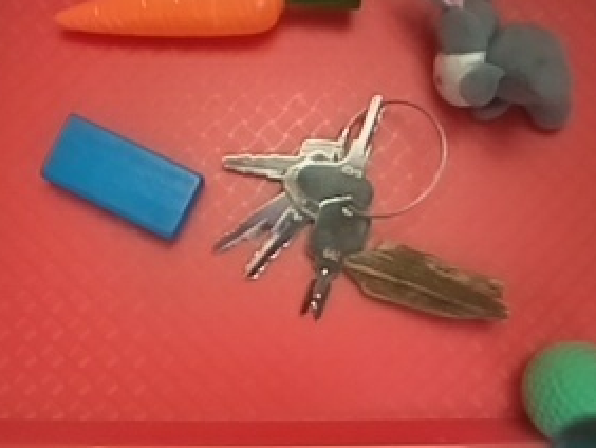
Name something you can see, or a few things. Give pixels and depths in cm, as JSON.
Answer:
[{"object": "green ball", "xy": [578, 387], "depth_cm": 25.9}]

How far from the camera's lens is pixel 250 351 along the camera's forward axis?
295 mm

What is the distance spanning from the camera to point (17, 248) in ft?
0.978

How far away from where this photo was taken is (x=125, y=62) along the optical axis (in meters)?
0.310

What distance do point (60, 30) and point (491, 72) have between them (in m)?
0.186

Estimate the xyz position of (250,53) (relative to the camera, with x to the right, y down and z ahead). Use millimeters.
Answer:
(-21, -75, 312)

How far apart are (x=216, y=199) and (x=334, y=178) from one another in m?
0.052

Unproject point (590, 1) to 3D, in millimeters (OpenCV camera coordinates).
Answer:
(132, -101, 316)

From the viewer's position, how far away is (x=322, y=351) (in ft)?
0.967

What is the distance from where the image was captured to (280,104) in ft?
1.014

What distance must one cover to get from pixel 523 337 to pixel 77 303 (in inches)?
7.53

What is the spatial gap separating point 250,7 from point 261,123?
0.158 ft

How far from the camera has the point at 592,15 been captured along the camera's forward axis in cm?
31.5

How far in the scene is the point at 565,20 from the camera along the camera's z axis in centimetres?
31.5

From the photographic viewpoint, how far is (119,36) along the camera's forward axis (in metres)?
0.312
